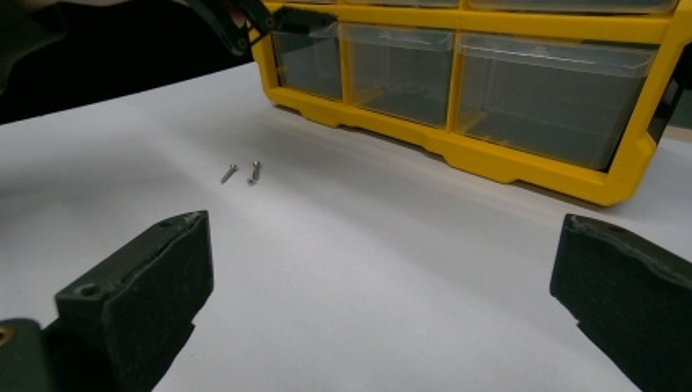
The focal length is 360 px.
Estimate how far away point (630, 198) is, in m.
0.247
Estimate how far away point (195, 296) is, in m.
0.085
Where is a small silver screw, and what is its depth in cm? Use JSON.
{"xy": [234, 167], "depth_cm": 32.2}
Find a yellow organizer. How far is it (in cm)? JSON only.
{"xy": [523, 92], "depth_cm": 24.9}
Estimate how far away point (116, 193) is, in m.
0.306
